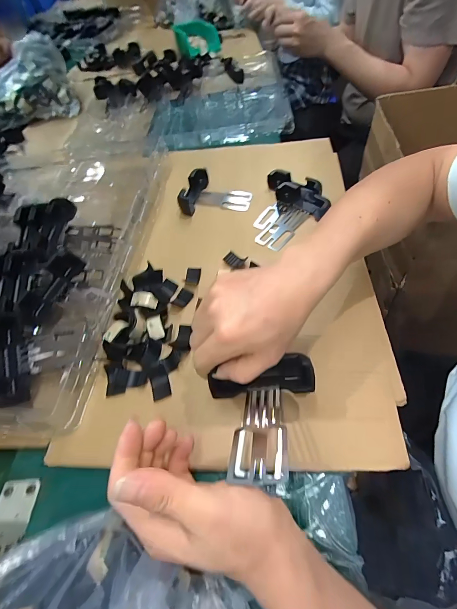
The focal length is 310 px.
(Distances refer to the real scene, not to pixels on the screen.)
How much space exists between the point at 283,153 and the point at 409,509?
603 mm

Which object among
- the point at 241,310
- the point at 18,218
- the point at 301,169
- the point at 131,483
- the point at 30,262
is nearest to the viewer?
the point at 131,483

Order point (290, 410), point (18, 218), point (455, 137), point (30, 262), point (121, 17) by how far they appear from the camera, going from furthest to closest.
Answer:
point (121, 17) → point (455, 137) → point (18, 218) → point (30, 262) → point (290, 410)

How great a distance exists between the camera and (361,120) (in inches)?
32.88

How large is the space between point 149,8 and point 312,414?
1.774m

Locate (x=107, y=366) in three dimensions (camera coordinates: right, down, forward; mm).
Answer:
(-136, 70, 378)

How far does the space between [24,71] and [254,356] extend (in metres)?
0.992

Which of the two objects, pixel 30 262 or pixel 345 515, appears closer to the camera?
pixel 345 515

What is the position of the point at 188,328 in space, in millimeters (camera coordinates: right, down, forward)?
(-47, 28, 401)

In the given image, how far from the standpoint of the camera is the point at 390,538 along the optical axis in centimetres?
36.9

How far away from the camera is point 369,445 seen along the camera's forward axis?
0.300m

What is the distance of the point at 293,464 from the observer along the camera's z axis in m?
0.303

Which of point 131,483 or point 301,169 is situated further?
point 301,169

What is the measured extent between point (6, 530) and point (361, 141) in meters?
1.020

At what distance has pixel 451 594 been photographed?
0.281m

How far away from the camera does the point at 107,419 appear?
0.362m

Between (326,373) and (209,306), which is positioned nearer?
(209,306)

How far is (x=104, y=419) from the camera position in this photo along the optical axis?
0.363 meters

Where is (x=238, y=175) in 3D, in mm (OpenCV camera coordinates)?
(22, -252, 591)

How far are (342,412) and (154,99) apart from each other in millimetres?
912

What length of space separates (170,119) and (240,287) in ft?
2.293

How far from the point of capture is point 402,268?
1.790 ft

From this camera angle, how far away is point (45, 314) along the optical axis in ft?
1.401
